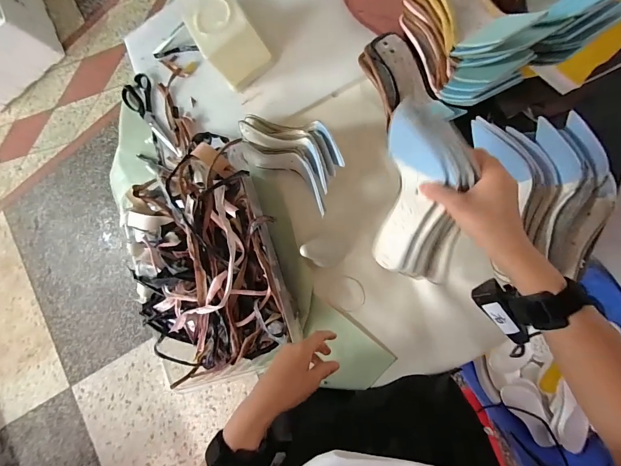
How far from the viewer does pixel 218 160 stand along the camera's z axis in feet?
1.81

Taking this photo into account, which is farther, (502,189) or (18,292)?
(18,292)

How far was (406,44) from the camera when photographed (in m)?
0.54

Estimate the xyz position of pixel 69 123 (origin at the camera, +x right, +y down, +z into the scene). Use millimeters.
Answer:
(-1248, -567, 1648)

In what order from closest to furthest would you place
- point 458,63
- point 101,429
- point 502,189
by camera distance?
point 502,189 < point 458,63 < point 101,429

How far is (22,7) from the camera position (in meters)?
1.56

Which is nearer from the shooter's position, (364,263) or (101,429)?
(364,263)

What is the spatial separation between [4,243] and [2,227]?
0.10 m

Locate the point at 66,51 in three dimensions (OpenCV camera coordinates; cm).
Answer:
(-129.2, -96.2, 168.6)

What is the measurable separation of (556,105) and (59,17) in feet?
7.55

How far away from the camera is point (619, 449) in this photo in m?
0.28

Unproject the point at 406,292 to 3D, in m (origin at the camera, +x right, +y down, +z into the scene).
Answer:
(0.166, 0.103, 0.547)

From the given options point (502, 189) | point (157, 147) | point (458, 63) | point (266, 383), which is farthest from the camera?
point (157, 147)

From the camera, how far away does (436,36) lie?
46.7 cm

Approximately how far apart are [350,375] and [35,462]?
1.99m

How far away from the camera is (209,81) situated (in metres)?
0.67

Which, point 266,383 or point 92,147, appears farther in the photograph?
point 92,147

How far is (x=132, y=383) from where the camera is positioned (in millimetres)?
1496

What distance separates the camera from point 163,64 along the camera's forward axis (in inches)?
27.67

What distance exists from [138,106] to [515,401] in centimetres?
134.9

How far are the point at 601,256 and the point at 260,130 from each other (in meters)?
1.00

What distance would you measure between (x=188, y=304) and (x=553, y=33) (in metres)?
0.65

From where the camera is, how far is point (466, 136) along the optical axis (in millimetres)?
483
